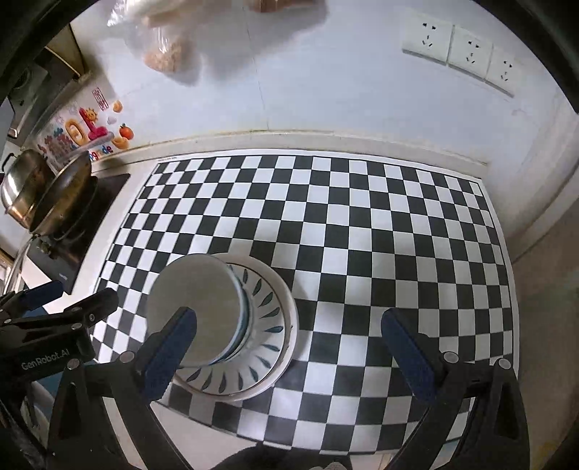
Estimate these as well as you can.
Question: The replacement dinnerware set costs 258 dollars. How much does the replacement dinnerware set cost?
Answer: It costs 258 dollars.

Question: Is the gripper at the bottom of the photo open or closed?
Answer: The gripper is open.

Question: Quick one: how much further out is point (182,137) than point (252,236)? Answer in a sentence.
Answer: The camera's distance to point (182,137) is greater than its distance to point (252,236) by 12.5 centimetres.

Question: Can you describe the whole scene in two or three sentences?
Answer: A black-and-white checkered covering lies on a surface against a pale wall, with a bowl tipped on its side against a patterned plate. Metal cookware sits on a dark stove at the left, near colourful fruit stickers and wall sockets are at the upper right. Dark gripper parts reach in from the bottom and left edges.

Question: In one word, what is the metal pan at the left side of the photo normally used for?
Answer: Cooking

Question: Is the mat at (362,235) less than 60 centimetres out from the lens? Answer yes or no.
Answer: Yes

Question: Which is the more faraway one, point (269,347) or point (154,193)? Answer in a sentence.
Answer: Between point (154,193) and point (269,347), the one that lies farther from the camera is point (154,193).

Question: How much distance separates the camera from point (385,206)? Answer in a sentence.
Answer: From where the picture was taken, point (385,206) is about 35.8 centimetres away.

